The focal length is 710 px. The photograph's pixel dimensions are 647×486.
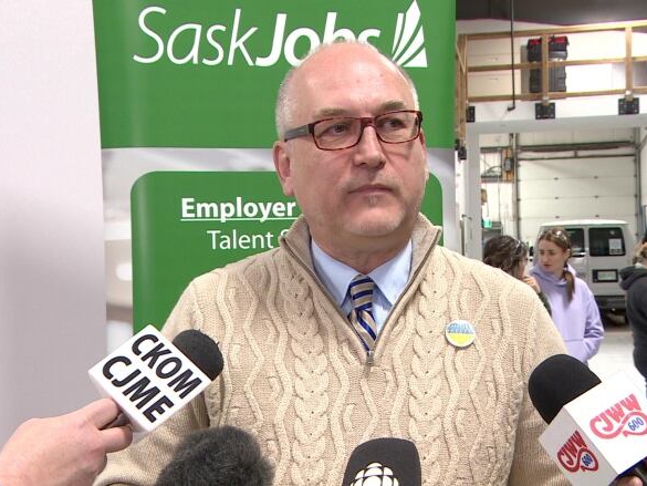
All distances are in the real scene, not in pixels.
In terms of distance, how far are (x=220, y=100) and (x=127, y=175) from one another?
1.16 feet

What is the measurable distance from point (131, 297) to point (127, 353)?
118 centimetres

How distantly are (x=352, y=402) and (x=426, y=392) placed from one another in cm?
14

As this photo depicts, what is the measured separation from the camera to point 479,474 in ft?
4.26

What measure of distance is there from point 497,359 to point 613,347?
9.22 m

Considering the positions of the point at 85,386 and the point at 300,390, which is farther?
the point at 85,386

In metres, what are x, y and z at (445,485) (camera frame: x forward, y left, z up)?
(1.28, -0.22, -0.44)

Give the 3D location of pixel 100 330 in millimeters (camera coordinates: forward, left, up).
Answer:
(2312, 713, -279)

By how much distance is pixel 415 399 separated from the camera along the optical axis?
1323 millimetres

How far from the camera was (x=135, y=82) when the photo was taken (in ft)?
6.87

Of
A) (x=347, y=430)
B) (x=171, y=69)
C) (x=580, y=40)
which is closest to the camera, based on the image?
(x=347, y=430)

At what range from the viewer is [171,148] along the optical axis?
214 cm

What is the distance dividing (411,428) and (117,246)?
1.19 metres

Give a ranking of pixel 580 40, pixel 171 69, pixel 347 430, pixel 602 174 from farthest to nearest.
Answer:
pixel 602 174 > pixel 580 40 > pixel 171 69 > pixel 347 430

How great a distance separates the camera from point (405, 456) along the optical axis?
926 mm

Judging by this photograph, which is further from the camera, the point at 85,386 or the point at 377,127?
the point at 85,386

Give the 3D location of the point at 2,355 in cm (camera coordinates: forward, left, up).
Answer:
(222, 98, -34)

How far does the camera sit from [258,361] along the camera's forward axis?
136cm

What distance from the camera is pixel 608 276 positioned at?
12.1 meters

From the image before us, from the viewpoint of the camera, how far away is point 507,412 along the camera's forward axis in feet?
4.41

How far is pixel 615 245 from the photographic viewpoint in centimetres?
1225

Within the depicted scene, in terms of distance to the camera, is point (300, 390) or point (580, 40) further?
point (580, 40)

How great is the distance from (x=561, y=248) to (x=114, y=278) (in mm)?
3152
